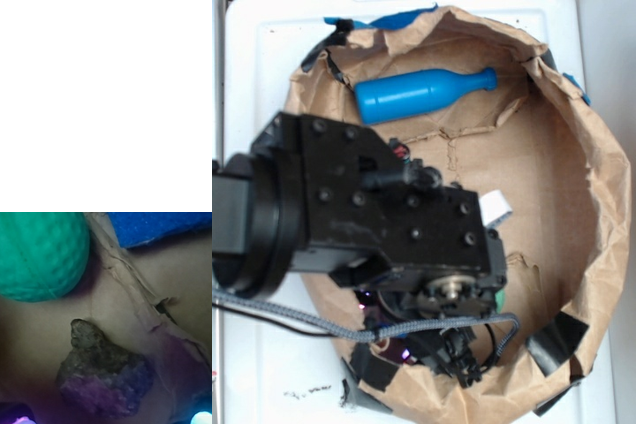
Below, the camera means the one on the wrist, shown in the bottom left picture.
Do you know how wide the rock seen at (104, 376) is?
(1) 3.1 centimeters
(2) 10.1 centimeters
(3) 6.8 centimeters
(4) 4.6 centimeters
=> (1) 3.1 centimeters
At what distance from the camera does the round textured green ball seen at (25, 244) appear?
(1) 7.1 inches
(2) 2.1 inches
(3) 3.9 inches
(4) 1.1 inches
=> (2) 2.1 inches
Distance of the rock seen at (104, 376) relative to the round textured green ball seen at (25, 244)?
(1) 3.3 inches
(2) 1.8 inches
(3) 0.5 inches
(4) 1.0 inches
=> (2) 1.8 inches
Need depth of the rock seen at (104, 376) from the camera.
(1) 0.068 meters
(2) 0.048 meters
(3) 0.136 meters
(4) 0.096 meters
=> (1) 0.068 meters
